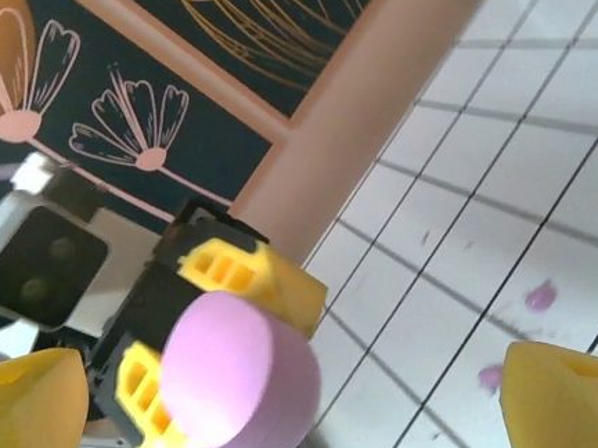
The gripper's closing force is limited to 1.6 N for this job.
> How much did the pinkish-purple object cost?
The photo can't tell me that.
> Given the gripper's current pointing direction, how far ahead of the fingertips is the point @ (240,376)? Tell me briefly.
0.036 meters more.
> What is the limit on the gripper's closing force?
1.6 N
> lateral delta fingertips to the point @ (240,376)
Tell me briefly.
Estimate: 0.013 meters to the left.
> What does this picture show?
It shows a pinkish-purple rounded object beside yellow, black and grey parts, on a white surface with a grid of dark lines.
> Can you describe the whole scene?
A tilted view shows a white surface with grid lines and a few purple marks, next to a dark area with pale flower drawings and a pinkish-beige border. A pinkish-purple rounded object sits with yellow, black and grey parts toward the left. Yellow gripper tips show at the lower corners.
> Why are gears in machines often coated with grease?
Grease reduces friction and wear between the gear teeth.
